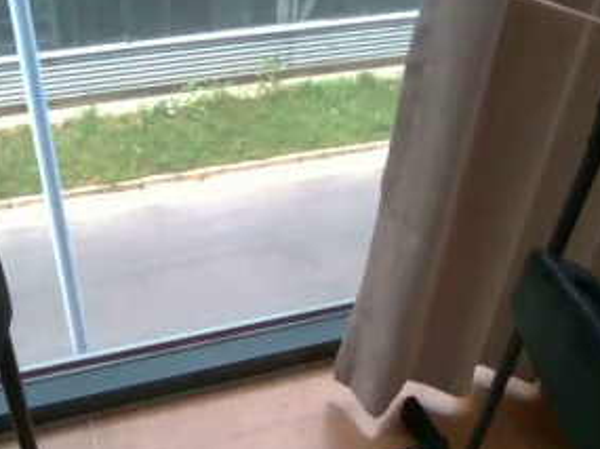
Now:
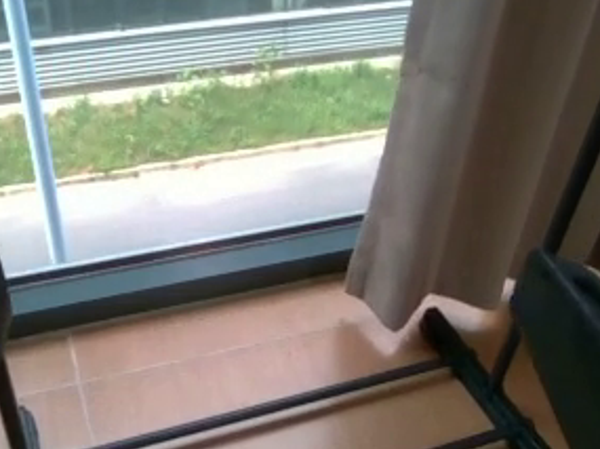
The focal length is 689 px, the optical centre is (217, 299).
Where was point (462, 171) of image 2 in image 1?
[465, 182]
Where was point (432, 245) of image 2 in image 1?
[436, 254]
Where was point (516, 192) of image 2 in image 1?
[519, 202]
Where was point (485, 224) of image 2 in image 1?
[488, 234]
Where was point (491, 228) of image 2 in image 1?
[494, 238]
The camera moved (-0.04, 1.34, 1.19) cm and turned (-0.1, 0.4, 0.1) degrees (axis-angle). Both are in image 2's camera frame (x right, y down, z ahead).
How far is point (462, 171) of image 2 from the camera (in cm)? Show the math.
Same point in image 1: (465, 182)
Lens distortion: small
With the camera's turn undone = (465, 182) rotated by (0.1, -0.4, -0.1) degrees = (459, 181)
Shift in y = 181 - 171 = 10 px
Pixels from centre = 181 - 299 = -118 px
Depth = (focal length · move down - pixels from centre · move ahead) / shift = (689 · 1.34 - (-118) · 1.19) / 10 = (923.26 - (-140.42)) / 10 = 1063.68 / 10 = 106.4 cm
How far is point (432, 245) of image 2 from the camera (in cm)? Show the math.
Same point in image 1: (436, 254)
Lens distortion: small
With the camera's turn undone = (436, 254) rotated by (0.1, -0.4, -0.1) degrees = (431, 253)
Shift in y = 253 - 245 = 8 px, too small to triangulate
Depth ≈ 114.5 cm
